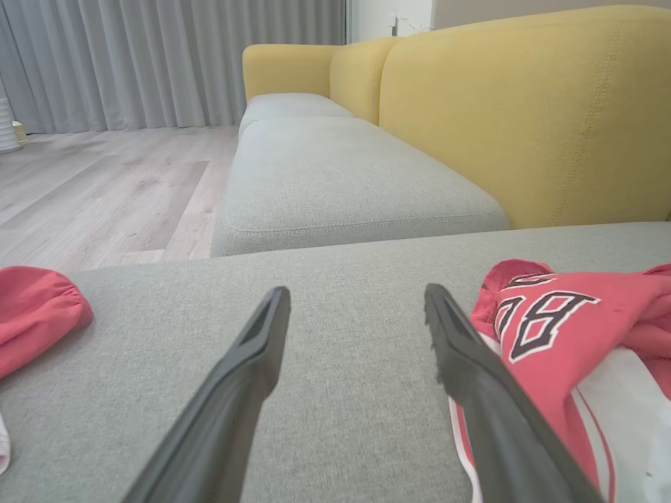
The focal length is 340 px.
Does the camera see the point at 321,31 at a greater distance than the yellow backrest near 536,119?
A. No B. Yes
B
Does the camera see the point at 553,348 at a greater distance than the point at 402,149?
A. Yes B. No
B
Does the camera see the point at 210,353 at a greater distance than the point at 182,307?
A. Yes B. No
B
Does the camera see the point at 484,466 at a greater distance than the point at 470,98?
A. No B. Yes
A
